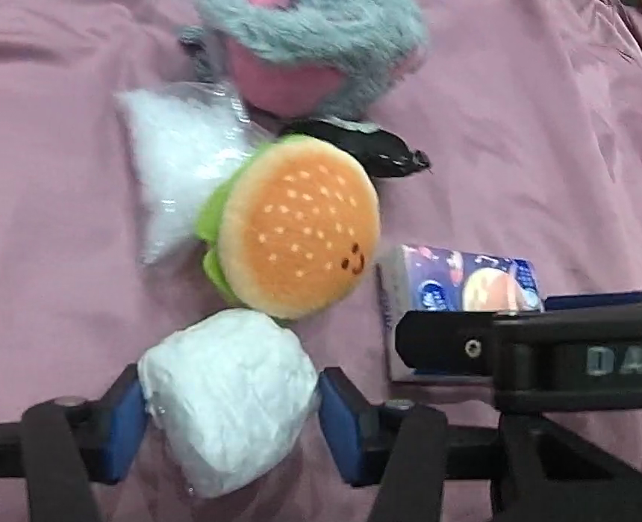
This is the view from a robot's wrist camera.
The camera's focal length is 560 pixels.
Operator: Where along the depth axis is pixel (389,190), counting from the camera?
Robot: Approximately 24.5 centimeters.
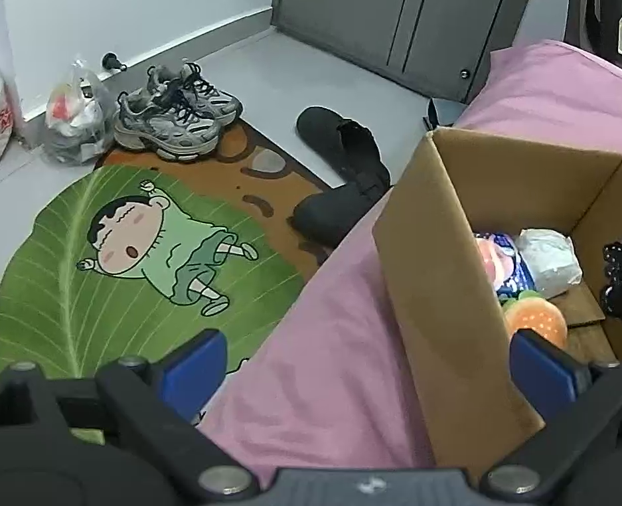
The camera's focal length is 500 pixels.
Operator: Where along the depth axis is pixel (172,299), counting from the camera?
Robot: Approximately 81.8 centimeters.
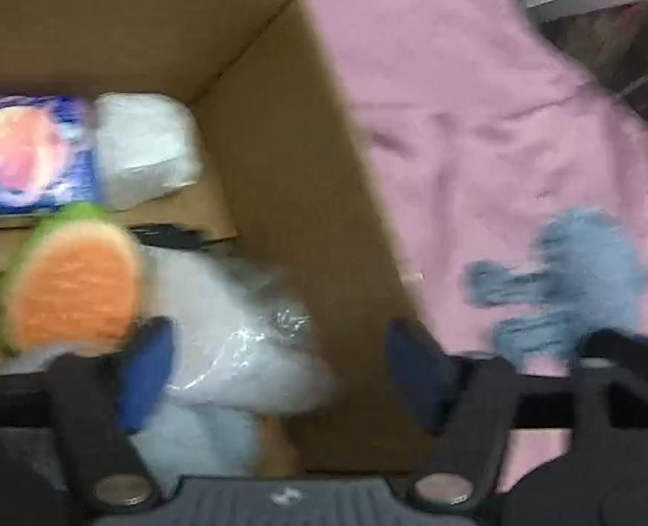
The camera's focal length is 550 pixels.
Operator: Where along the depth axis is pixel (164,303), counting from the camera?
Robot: Approximately 18.9 centimeters.
